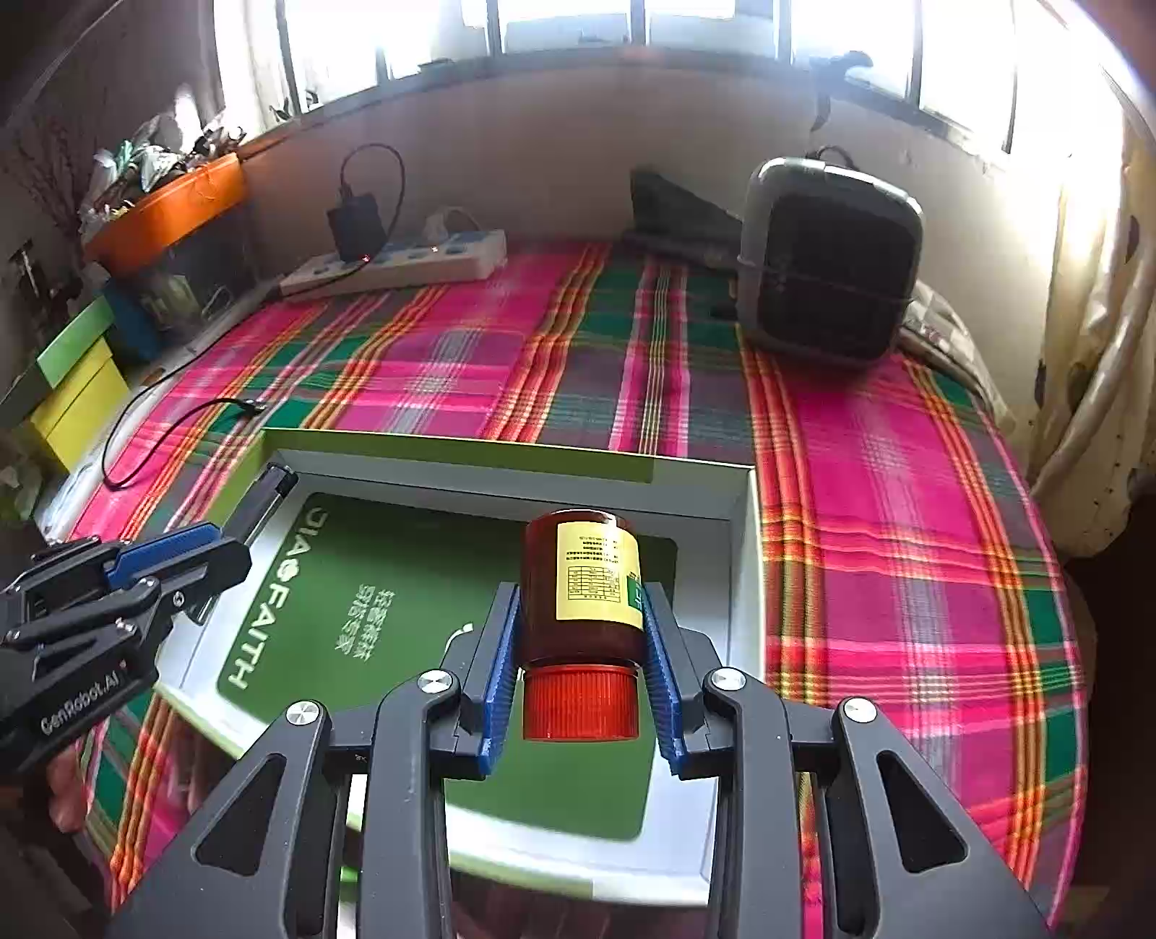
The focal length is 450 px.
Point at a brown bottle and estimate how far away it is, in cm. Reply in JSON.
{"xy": [584, 640], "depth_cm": 9.2}
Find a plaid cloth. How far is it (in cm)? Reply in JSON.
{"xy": [917, 588], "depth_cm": 15.6}
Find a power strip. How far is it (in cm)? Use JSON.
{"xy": [467, 256], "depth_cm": 34.9}
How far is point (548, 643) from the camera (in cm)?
9.3
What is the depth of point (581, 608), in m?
0.095
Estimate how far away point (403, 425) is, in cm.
24.0
